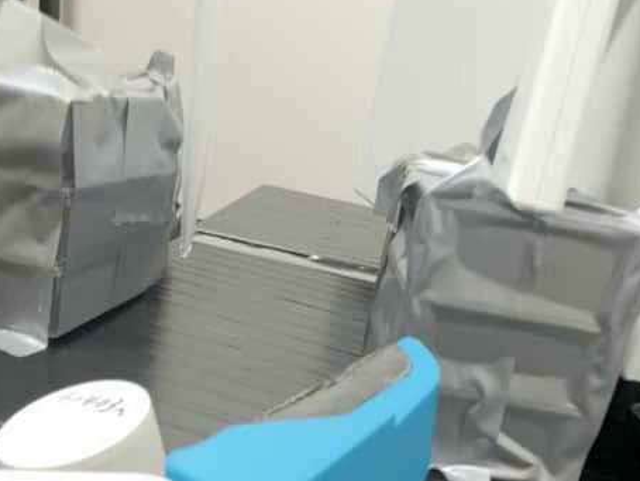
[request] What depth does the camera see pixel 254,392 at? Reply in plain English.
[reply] Depth: 11.1in.
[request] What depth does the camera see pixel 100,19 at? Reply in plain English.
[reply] Depth: 43.5in.
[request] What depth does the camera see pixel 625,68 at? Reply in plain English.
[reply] Depth: 11.0in.
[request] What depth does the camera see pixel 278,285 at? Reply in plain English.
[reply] Depth: 16.5in.
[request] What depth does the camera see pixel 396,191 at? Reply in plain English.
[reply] Depth: 10.8in.
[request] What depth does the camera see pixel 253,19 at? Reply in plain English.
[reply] Depth: 39.9in.
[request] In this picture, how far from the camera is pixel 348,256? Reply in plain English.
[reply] Close to 20.5in.
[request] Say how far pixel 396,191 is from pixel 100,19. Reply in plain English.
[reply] The distance is about 39.1in.
